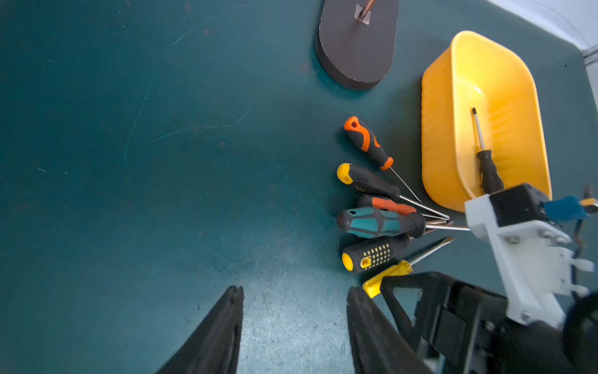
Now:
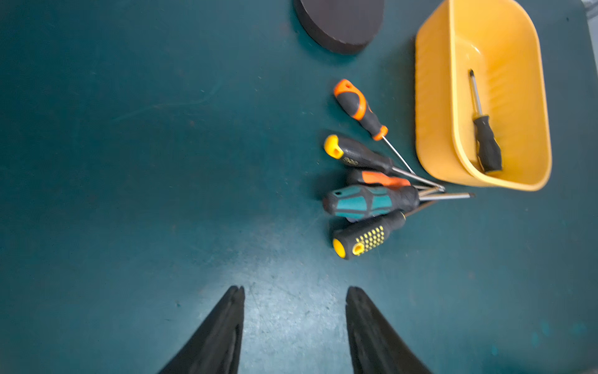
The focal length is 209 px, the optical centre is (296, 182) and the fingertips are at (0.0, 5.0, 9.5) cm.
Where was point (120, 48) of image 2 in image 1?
[168, 79]
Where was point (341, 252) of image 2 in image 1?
[349, 266]
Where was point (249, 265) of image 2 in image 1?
[264, 275]
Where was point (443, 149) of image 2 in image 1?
[448, 179]
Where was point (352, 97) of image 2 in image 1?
[357, 134]
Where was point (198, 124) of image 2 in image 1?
[228, 144]
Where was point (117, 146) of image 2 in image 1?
[159, 159]
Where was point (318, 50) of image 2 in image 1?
[334, 86]
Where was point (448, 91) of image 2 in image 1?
[451, 128]
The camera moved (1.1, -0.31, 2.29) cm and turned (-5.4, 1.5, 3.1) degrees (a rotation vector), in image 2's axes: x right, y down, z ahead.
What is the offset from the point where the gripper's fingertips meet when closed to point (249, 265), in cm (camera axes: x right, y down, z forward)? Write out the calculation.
Same point in image 1: (264, 275)
Lens distortion: small
With the camera's turn undone = (264, 275) rotated by (5.4, -1.5, -3.1) degrees = (264, 254)
Disparity in x = 264 - 249 = 15 px
Pixels from centre = 264 - 296 = -32 px
Depth = (focal length * move right - pixels from centre * move ahead) / disparity = (209 * 1.1 - (-32) * 2.29) / 15 = (229.9 - (-73.28)) / 15 = 303.18 / 15 = 20.2 cm
Right of the camera ~ -4.6 cm
Down from the camera ~ 7.5 cm
Offset = (right, down, depth) - fingertips = (-4.6, 7.5, 20.2) - (0.0, 5.0, 9.5) = (-4.6, 2.5, 10.7) cm
Between the fingers? no
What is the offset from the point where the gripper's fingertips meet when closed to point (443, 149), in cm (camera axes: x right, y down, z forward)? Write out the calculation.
Same point in image 1: (448, 179)
Lens distortion: small
With the camera's turn undone = (448, 179) rotated by (5.4, -1.5, -3.1) degrees = (440, 151)
Disparity in x = 440 - 443 = -3 px, too small to triangulate
Estimated depth ~ 23.9 cm
Right of the camera ~ 16.7 cm
Down from the camera ~ -3.6 cm
Offset = (right, down, depth) - fingertips = (16.7, -3.6, 23.9) - (0.0, 5.0, 9.5) = (16.7, -8.6, 14.4) cm
Between the fingers? no
